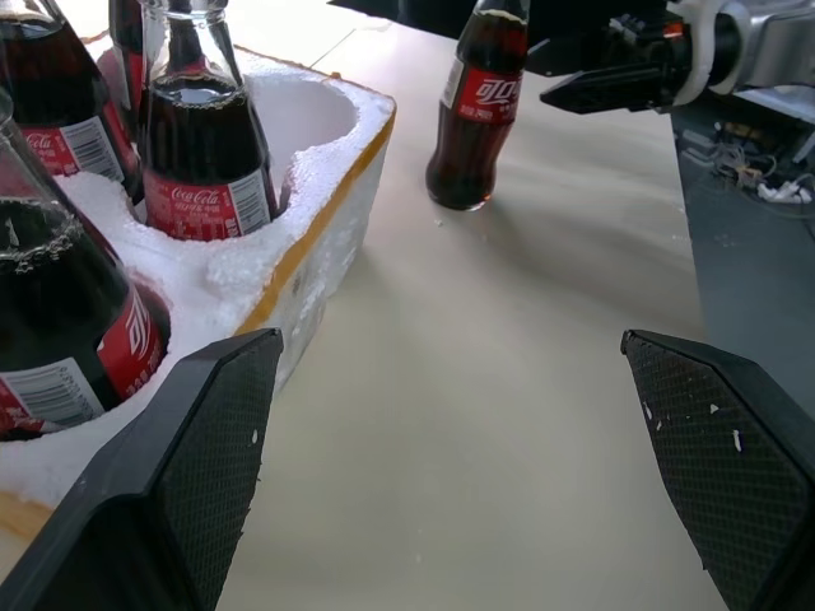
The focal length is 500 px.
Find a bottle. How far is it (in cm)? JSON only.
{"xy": [479, 98], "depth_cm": 32.5}
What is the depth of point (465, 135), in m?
0.344
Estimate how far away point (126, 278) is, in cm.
15.7
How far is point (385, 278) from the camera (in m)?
0.325
